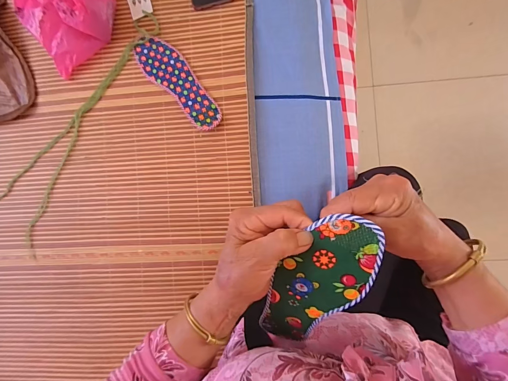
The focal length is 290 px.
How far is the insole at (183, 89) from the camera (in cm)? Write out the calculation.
Endpoints: (140, 42), (220, 122)
Physical span ≈ 20.3 cm
Span in the image = √((220 - 140)² + (122 - 42)²) = 113 px
Distance = focal length × physical span / span in the image = 290 × 20.3 / 113 = 52.1 cm
